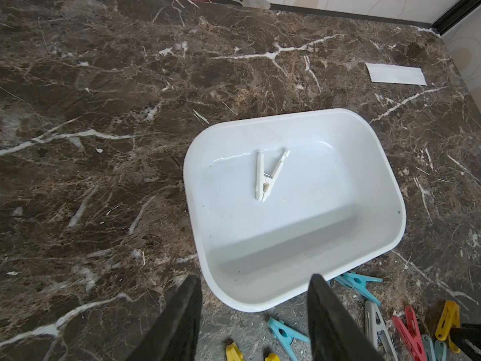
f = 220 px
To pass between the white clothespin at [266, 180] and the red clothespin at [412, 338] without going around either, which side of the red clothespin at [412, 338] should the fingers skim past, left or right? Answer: Left.
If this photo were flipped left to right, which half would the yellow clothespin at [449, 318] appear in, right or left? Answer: Left.
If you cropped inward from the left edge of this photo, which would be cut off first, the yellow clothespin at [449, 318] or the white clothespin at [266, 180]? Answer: The white clothespin.
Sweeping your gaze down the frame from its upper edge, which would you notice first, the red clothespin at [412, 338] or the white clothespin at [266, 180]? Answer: The white clothespin.
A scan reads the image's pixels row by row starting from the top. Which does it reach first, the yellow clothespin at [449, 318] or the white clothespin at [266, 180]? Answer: The white clothespin.
